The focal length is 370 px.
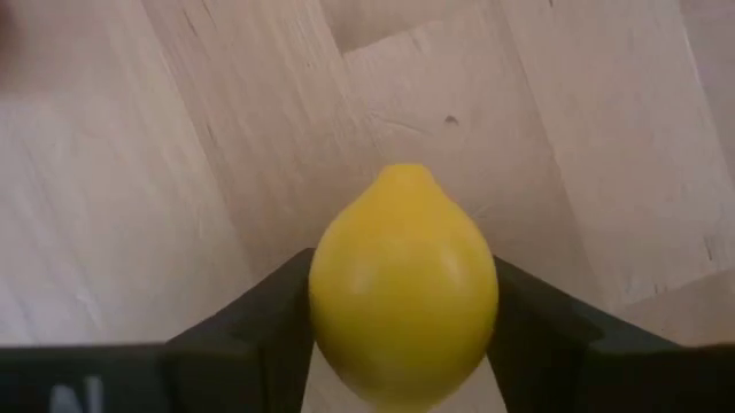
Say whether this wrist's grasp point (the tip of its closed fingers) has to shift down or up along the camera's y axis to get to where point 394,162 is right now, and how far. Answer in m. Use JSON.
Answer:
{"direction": "up", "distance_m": 0.030}

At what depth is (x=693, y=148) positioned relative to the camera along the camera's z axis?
107mm

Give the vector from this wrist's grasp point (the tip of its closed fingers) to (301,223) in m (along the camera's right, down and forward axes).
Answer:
(-0.030, -0.013, 0.000)

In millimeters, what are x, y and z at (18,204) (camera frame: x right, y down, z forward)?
(-104, 0, 110)

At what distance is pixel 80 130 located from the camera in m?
0.108

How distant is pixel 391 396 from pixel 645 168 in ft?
0.316

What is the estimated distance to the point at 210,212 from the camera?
10.9 cm

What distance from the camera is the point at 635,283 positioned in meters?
0.110

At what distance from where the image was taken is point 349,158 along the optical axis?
4.24 inches

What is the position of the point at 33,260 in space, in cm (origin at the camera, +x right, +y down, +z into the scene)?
(-10.1, 1.7, 11.1)

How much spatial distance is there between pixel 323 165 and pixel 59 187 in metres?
0.079

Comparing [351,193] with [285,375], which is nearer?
[285,375]

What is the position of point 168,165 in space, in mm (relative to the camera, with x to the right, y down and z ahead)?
(-58, -11, 109)

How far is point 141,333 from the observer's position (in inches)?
4.44

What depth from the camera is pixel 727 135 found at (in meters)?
0.106

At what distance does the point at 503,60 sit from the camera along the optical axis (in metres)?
0.105

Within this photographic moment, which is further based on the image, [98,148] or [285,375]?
[98,148]

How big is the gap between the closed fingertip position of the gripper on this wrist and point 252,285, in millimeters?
45

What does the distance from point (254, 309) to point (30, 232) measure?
94 mm

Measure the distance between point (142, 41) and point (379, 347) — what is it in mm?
106

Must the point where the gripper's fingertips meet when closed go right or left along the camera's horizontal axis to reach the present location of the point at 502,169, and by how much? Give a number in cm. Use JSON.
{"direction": "right", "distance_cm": 2.9}

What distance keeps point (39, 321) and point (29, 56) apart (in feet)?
0.260

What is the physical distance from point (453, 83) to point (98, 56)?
103mm

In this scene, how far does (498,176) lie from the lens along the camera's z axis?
108mm

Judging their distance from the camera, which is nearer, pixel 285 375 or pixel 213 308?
pixel 285 375
